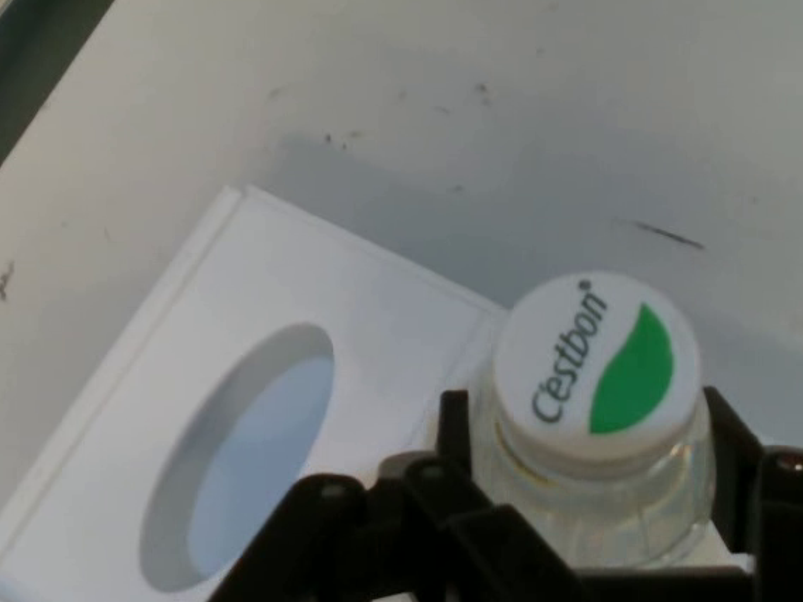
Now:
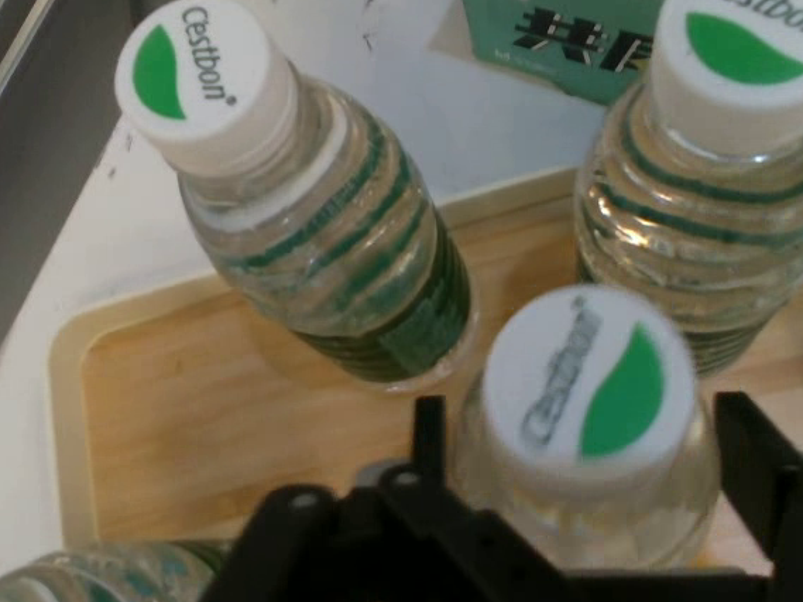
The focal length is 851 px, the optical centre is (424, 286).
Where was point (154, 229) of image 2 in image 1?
out of view
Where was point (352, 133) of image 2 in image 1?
out of view
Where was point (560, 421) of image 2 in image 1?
moved
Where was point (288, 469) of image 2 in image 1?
out of view
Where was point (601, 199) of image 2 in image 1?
out of view
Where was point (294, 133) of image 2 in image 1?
out of view
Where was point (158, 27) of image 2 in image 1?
out of view
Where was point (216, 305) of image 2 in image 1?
out of view
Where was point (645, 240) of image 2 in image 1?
out of view
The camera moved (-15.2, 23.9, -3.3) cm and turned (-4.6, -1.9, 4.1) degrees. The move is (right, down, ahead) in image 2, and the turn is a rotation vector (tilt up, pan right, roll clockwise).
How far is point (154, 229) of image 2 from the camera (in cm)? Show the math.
Match in image 1: out of view, so can't triangulate
Estimated depth ≈ 38.2 cm
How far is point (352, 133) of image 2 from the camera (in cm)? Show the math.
Match in image 1: out of view, so can't triangulate
Estimated depth ≈ 19.7 cm
